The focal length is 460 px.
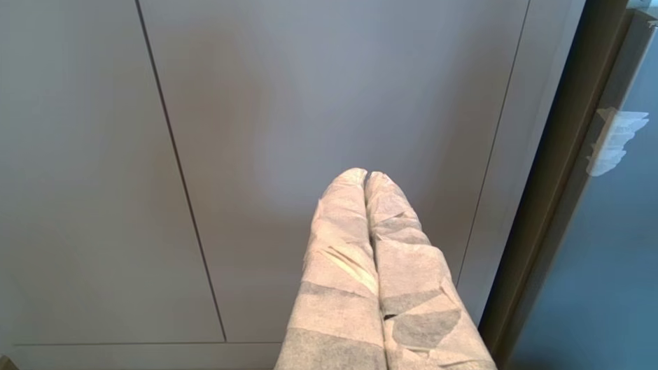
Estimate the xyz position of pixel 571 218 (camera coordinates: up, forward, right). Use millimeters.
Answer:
(-46, 627, 332)

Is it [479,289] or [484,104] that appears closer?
[484,104]

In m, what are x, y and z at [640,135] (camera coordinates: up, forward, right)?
(0.059, 0.549, 0.370)

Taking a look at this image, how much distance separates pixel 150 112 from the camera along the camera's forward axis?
1.961 ft

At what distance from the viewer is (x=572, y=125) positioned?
605 millimetres

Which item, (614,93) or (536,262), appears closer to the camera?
(614,93)

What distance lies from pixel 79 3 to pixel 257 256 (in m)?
0.442

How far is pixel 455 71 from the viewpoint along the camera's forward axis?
0.586 metres

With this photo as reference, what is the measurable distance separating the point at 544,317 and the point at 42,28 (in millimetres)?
831

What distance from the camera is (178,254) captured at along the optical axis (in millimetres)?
761

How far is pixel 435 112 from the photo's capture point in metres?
0.621

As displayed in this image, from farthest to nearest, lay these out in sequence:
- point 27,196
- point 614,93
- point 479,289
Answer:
point 479,289
point 27,196
point 614,93

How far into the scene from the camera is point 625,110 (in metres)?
0.529

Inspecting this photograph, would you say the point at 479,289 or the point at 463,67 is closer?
the point at 463,67

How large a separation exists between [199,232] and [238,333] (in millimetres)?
286

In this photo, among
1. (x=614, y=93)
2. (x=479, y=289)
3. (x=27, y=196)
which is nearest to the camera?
(x=614, y=93)

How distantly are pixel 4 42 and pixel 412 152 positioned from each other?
20.67 inches

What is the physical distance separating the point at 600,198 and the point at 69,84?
0.695 m

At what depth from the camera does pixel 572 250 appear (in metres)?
0.663

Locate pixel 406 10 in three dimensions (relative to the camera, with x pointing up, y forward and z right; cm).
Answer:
(20.0, 53.7, 8.8)

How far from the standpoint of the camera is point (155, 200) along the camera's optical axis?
0.686 m

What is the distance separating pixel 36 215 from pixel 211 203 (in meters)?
0.270

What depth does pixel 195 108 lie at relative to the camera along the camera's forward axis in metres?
0.599
